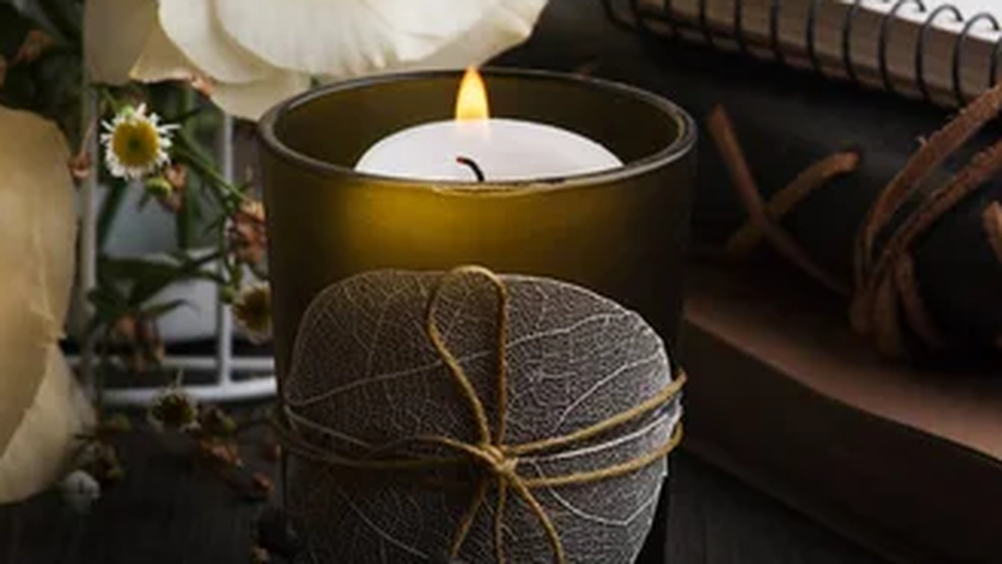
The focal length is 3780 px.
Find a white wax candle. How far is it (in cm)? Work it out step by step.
Pixel: (485, 153)
Endpoints: (357, 163), (619, 160)
Span in the image = sqrt((619 - 357)^2 + (163 - 160)^2) = 262 px
Physical span: about 4.2 cm
Depth = focal length * physical span / span in the image = 3780 * 4.2 / 262 = 60.6 cm
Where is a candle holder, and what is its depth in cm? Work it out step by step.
Pixel: (485, 230)
Endpoints: (321, 89), (662, 498)
Span in the image = sqrt((662 - 321)^2 + (498 - 89)^2) = 533 px
Physical span: about 8.2 cm
Depth = focal length * physical span / span in the image = 3780 * 8.2 / 533 = 58.2 cm
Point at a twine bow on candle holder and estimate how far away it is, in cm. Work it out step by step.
Pixel: (482, 464)
Endpoints: (275, 413), (662, 458)
Span in the image = sqrt((662 - 275)^2 + (458 - 413)^2) = 390 px
Physical span: about 5.9 cm
Depth = focal length * physical span / span in the image = 3780 * 5.9 / 390 = 57.2 cm
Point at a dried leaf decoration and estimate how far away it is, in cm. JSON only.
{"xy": [461, 498], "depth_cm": 57.5}
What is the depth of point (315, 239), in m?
0.579
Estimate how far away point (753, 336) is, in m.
0.685
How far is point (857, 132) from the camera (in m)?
0.677
